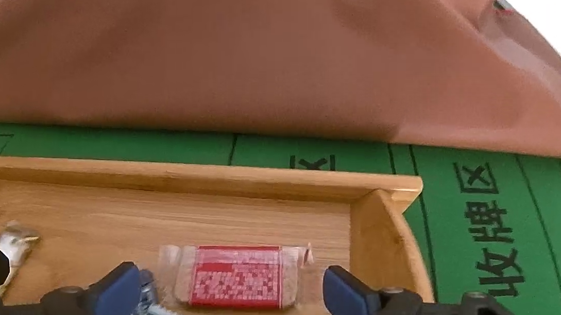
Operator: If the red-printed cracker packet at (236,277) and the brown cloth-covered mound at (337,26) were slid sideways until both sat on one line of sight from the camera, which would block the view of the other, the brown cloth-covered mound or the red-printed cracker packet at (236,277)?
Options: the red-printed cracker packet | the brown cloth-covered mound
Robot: the red-printed cracker packet
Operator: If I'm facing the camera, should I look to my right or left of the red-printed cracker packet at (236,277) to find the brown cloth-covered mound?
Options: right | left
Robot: left
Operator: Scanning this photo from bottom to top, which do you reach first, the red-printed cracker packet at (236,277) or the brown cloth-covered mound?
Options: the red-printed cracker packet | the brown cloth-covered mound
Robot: the red-printed cracker packet
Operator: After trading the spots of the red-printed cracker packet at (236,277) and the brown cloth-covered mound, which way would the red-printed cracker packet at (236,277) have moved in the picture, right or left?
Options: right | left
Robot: right
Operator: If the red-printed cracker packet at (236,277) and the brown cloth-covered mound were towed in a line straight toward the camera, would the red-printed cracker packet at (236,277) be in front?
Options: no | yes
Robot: yes
